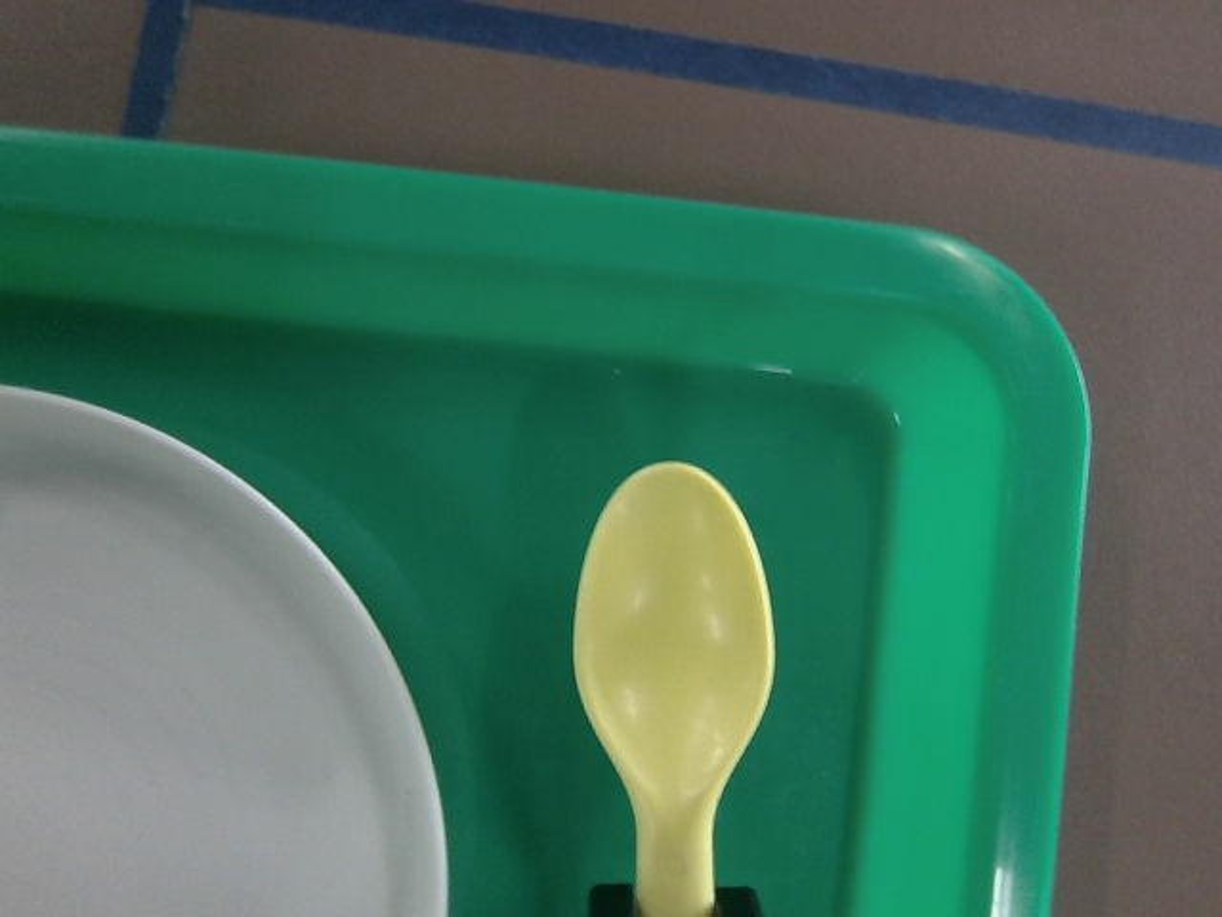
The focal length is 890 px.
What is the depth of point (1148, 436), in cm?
19.8
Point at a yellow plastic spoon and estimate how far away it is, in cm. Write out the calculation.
Position in the image: (673, 652)
Edge pixels: (577, 689), (772, 689)
Apparent size = 772 − 577 = 195 px
Actual size ≈ 3.5 cm
Distance from the camera = focal length × actual size / apparent size = 890 × 3.5 / 195 = 16.0 cm
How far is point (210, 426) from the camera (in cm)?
18.3
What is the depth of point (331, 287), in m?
0.17
